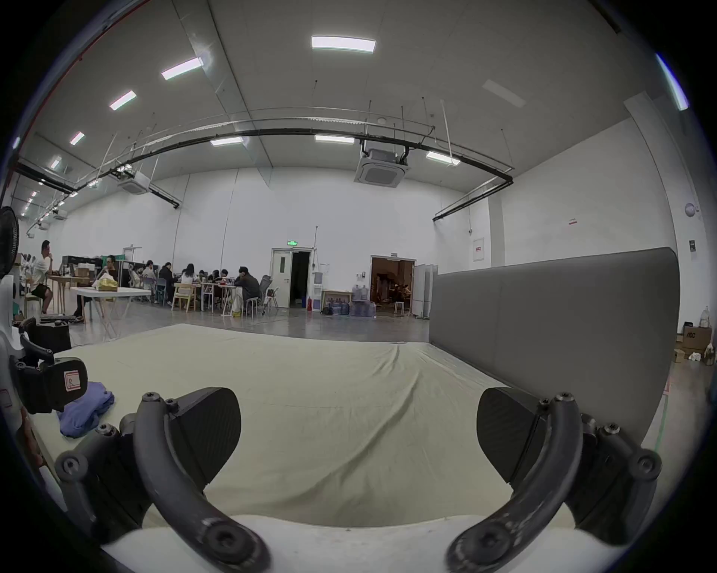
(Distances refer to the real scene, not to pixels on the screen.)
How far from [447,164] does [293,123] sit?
5.168 meters

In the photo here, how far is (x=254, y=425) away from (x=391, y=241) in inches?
299.97

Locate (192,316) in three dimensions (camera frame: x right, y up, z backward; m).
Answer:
(-3.757, -0.683, -3.826)

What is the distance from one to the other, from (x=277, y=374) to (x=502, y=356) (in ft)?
3.141

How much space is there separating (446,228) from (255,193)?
24.971 ft

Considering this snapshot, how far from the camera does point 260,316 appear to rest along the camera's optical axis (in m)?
5.144

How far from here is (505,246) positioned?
675.2cm

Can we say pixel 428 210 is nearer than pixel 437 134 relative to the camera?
No

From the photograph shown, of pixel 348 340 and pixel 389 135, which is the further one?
pixel 389 135

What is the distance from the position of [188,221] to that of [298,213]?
4699 millimetres

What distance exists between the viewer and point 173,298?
14.106 feet

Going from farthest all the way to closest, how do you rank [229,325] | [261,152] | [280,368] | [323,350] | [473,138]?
[261,152] → [473,138] → [229,325] → [323,350] → [280,368]

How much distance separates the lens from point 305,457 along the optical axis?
0.357m

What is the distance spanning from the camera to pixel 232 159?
6.111 metres

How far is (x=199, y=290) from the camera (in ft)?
15.599

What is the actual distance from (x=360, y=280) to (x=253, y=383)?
681.7 centimetres

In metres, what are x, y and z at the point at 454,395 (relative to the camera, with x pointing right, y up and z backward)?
(0.356, -0.406, -0.674)

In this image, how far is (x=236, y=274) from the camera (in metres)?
6.795

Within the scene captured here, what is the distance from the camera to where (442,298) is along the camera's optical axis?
4.444 ft

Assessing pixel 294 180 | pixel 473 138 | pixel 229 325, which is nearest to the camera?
pixel 229 325

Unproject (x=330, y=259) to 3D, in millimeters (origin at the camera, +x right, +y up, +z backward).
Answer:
(-985, 951, -7313)

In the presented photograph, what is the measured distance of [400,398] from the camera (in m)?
0.672

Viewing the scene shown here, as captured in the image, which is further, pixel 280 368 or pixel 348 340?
pixel 348 340
